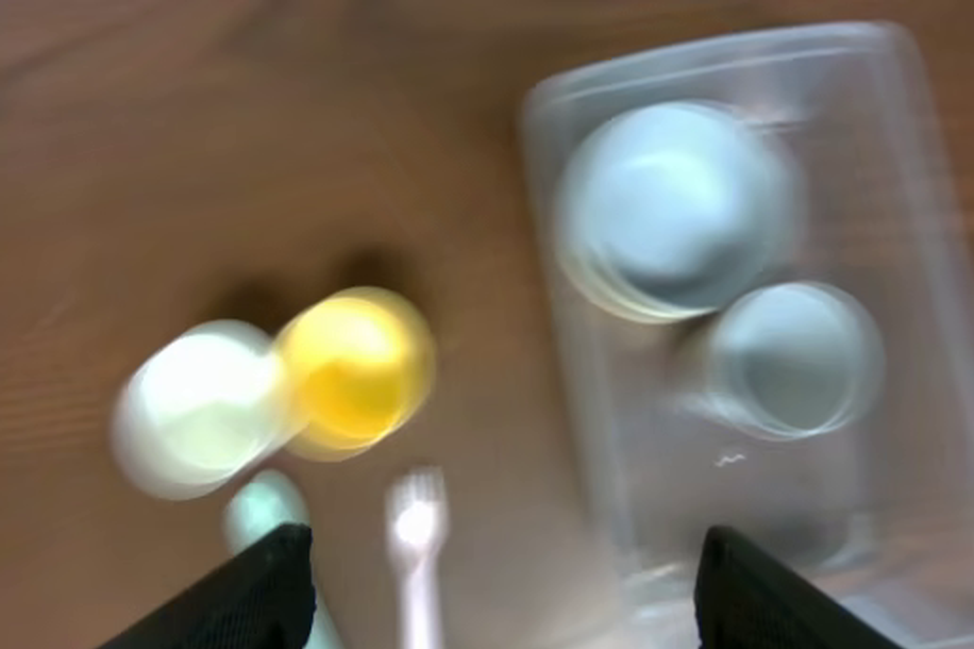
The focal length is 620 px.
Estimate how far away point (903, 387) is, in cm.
38.3
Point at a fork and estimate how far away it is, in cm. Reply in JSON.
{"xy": [418, 510], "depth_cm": 38.7}
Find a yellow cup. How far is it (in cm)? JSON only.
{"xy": [353, 348], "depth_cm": 32.7}
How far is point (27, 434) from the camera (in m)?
0.407
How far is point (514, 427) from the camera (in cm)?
39.2
